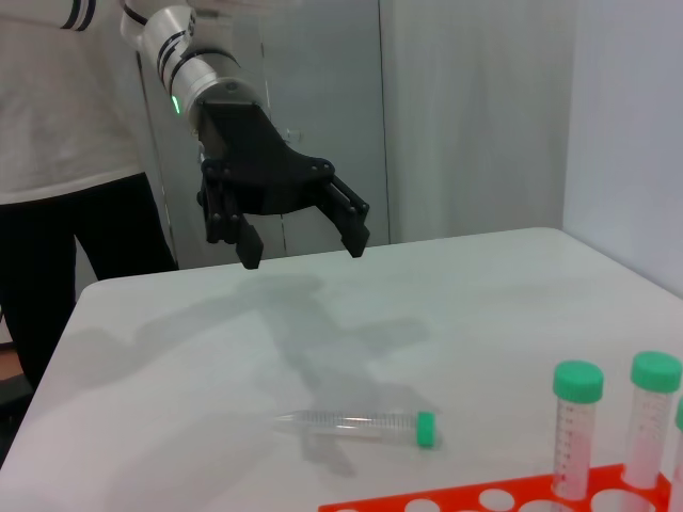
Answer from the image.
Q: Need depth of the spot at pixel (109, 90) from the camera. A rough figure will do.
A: 1088 mm
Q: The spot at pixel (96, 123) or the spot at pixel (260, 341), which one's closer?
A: the spot at pixel (260, 341)
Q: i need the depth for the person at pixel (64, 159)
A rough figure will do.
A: 1042 mm
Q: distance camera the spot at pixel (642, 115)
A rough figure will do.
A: 697 mm
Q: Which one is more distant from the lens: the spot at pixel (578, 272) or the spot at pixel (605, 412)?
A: the spot at pixel (578, 272)
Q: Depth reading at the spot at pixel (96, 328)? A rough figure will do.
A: 658 mm
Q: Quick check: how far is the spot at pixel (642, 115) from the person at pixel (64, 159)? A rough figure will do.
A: 842 mm
